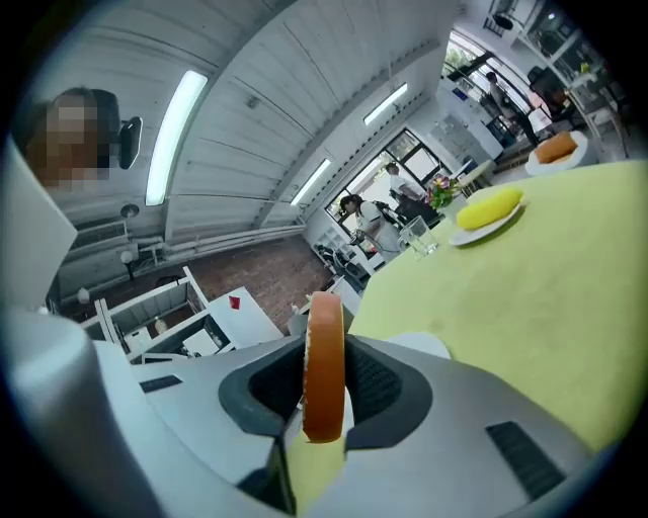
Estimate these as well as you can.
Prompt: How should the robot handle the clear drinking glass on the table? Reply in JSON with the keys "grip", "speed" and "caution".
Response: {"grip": "gentle but secure, around the sides", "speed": "slow", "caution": "it may break or tip over if knocked"}

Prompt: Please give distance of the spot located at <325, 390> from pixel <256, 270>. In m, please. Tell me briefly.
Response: Estimated: 3.23 m.

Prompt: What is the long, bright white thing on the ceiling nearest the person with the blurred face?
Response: A ceiling light

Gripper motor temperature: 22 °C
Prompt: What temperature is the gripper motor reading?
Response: The gripper motor is reading 22 °C.

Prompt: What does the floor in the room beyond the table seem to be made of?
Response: Brick or wood

